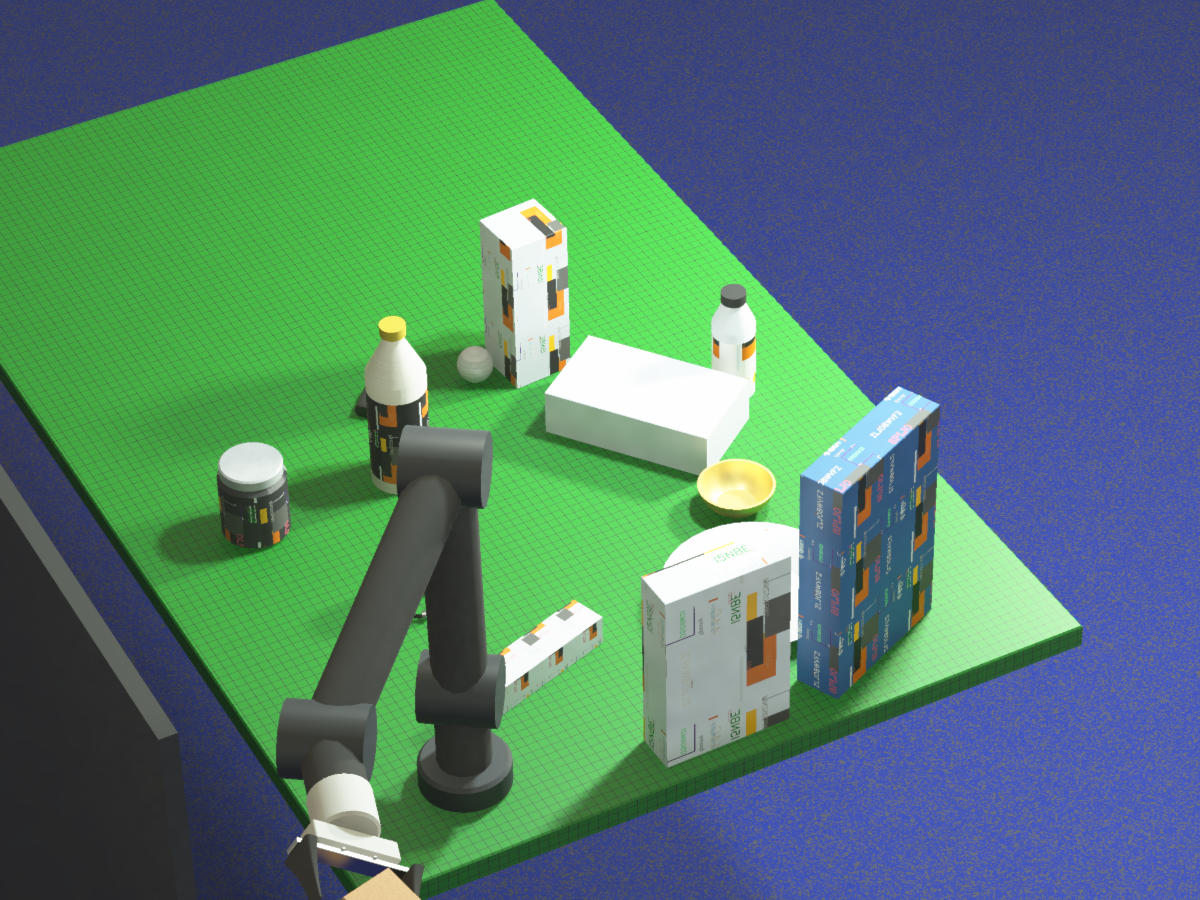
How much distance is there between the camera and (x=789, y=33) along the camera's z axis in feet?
22.409

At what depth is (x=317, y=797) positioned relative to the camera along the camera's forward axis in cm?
381.3

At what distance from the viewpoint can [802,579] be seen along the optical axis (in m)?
4.339

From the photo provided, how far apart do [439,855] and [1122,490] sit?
1.935 m

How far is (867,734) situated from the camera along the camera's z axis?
5.524m

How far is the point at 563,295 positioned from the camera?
4791 mm

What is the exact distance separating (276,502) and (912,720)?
127.5cm

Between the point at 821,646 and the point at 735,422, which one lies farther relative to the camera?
the point at 735,422

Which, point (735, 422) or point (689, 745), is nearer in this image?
point (689, 745)

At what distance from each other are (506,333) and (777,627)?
66.8cm

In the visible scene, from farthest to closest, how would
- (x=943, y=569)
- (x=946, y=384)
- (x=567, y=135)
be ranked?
1. (x=946, y=384)
2. (x=567, y=135)
3. (x=943, y=569)

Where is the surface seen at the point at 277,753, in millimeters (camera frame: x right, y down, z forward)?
(-303, 285, 3864)

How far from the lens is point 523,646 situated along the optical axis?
14.528 feet

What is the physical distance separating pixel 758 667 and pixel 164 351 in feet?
3.166

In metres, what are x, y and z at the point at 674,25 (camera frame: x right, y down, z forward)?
(0.124, -0.707, 6.855)

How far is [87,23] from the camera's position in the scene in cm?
689.3

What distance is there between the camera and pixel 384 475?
467.6cm
